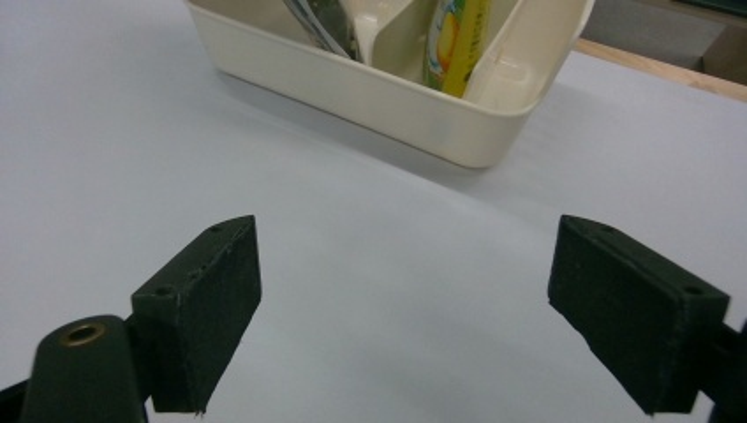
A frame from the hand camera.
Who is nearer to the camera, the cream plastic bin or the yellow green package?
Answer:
yellow green package
